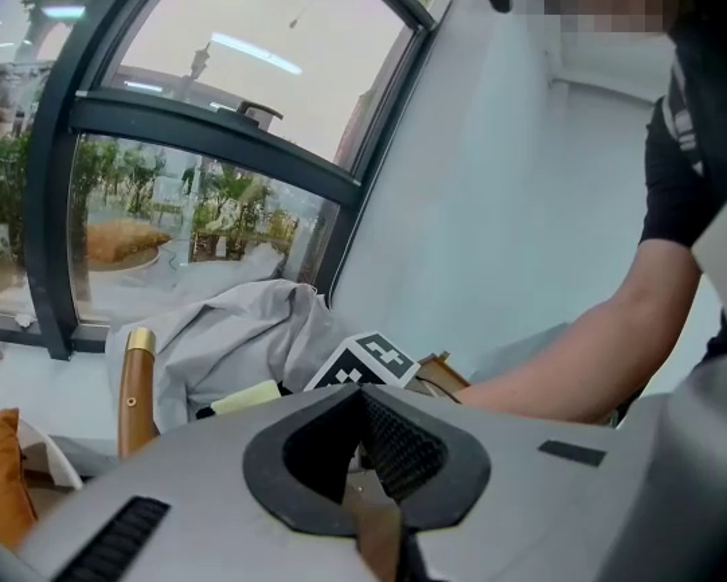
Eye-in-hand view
farther from lens, the surface at (421, 425) or the surface at (210, 295):
The surface at (210, 295).
real distance the surface at (421, 425) to the surface at (411, 218):
0.562 m.
the surface at (346, 260) camera range:
0.721 m.
estimated depth of the surface at (411, 218):
0.552 m.
the surface at (238, 144) depth from viewpoint:
0.384 m.
the surface at (278, 363) depth estimate:
0.466 m.
the surface at (362, 459) distance from viewpoint:
0.145 m.
